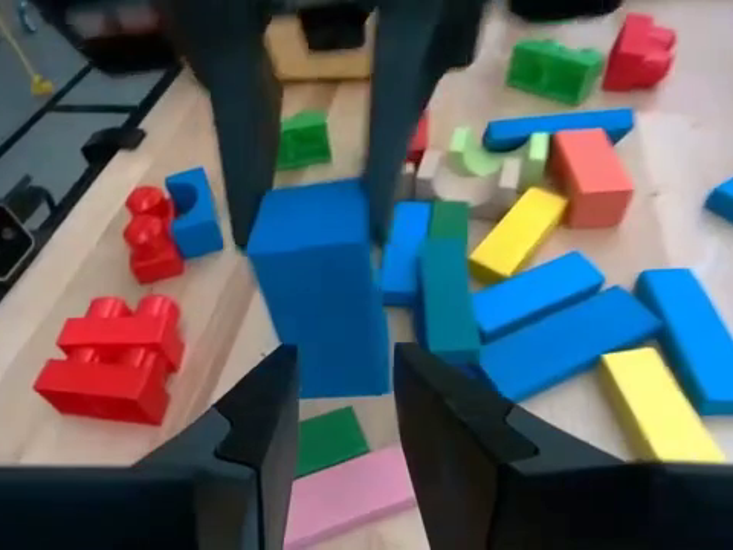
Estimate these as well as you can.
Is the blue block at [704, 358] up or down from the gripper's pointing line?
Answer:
down
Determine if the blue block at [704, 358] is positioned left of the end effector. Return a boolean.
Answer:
false
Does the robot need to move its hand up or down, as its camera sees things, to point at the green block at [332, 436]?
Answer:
down
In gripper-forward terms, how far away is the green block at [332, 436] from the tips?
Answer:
3.8 in
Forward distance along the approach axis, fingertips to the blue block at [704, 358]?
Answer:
4.1 in
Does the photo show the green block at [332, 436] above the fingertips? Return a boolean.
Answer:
false
